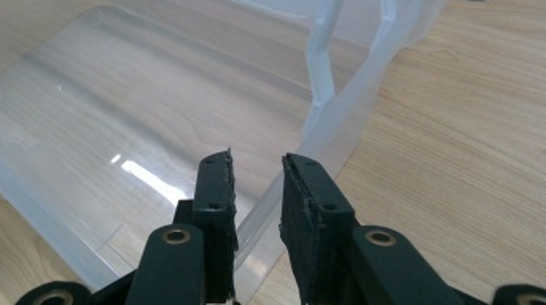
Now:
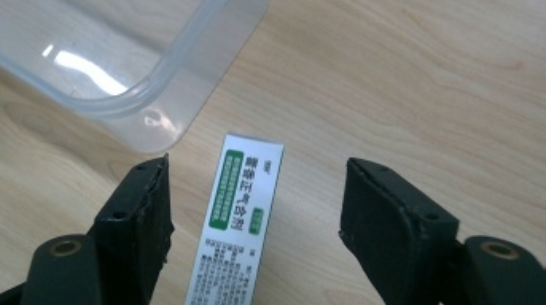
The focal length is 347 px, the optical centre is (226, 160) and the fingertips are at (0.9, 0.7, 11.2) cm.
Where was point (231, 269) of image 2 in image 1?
out of view
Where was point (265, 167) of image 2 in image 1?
out of view
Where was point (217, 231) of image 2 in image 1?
out of view
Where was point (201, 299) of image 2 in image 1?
out of view
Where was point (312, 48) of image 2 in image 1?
[421, 194]
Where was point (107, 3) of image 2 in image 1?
[171, 129]
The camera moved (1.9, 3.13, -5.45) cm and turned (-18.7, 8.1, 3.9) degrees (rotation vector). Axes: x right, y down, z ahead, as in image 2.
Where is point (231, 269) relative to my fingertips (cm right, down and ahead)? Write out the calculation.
In image 1: out of view, so can't triangulate
Depth by eye ≈ 14.7 cm
Right of the camera = (x - centre x) · depth / focal length = (231 - 226) · 14.7 / 347 = 0.2 cm
Down from the camera = (y - centre y) · depth / focal length = (269 - 160) · 14.7 / 347 = 4.6 cm
From the fingertips = (right, down, depth) - fingertips = (0.2, 4.6, 14.7) - (0.9, 0.7, 11.2) = (-0.7, 3.9, 3.5) cm
Would the fingertips close on that exact spot? no
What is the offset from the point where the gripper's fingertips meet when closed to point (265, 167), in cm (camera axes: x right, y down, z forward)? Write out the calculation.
In image 1: out of view, so can't triangulate
Depth by eye ≈ 15.5 cm
Right of the camera = (x - centre x) · depth / focal length = (265 - 226) · 15.5 / 347 = 1.7 cm
Down from the camera = (y - centre y) · depth / focal length = (167 - 160) · 15.5 / 347 = 0.3 cm
From the fingertips = (right, down, depth) - fingertips = (1.7, 0.3, 15.5) - (0.9, 0.7, 11.2) = (0.8, -0.4, 4.3) cm
Would the fingertips close on that exact spot? no
